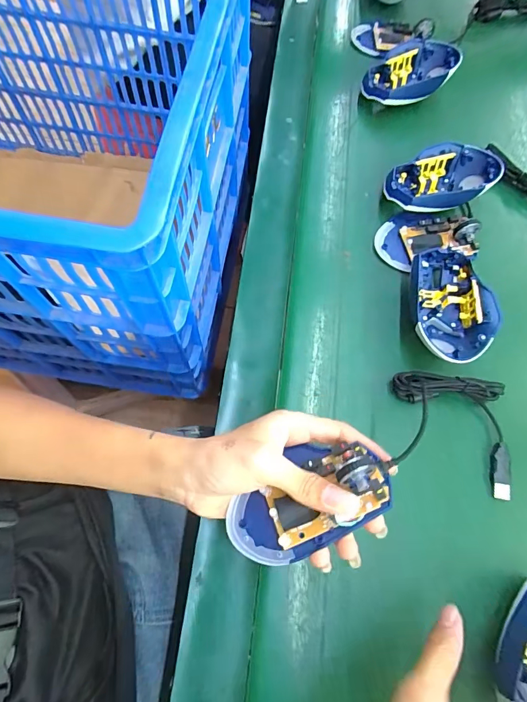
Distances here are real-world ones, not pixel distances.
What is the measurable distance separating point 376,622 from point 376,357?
22.2 cm

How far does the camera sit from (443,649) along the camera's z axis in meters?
0.242

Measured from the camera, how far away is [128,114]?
0.682 m

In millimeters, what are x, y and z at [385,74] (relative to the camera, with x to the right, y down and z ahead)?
(153, -347, 497)

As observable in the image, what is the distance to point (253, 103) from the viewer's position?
2.577 feet

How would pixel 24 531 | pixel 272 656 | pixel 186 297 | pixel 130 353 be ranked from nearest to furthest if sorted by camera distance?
pixel 272 656
pixel 24 531
pixel 186 297
pixel 130 353

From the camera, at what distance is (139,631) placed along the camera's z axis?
338 millimetres

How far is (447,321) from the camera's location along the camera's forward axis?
1.267ft

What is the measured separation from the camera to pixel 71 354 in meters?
0.504

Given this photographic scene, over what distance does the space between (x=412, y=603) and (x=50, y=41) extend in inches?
32.75

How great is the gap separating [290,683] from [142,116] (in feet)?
2.586

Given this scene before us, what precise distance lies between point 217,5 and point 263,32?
0.515 meters

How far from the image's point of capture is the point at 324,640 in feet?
0.974

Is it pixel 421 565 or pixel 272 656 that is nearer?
pixel 272 656

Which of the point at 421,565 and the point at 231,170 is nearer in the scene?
the point at 421,565

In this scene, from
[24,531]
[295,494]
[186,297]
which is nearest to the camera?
[295,494]

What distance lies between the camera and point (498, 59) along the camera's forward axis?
0.612m

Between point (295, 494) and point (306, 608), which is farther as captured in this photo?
point (306, 608)

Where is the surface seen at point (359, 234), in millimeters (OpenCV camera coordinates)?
(104, -126, 428)

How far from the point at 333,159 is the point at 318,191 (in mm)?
56

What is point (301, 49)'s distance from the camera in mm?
540

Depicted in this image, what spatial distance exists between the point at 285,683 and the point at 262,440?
182 mm

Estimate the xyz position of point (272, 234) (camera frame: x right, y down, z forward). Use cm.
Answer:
(1.0, -12.5, 42.4)
